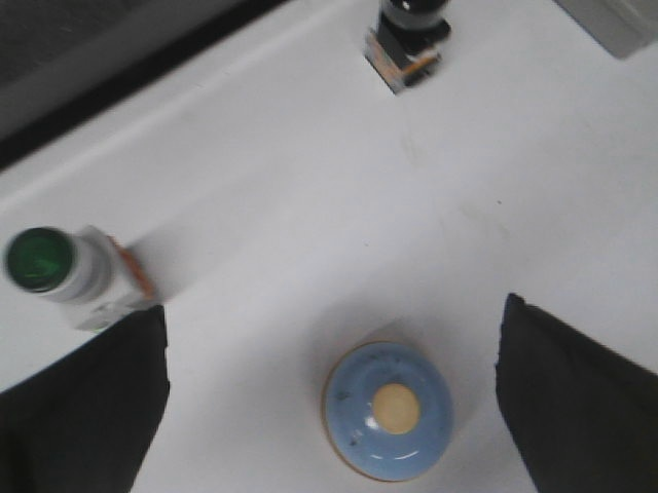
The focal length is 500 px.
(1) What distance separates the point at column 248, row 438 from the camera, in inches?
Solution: 9.5
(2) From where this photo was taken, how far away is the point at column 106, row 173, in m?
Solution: 0.280
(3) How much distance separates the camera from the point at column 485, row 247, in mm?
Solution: 272
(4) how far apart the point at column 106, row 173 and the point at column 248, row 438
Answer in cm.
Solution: 16.0
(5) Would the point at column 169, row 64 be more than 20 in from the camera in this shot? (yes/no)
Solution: no
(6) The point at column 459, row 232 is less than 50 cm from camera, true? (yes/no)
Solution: yes
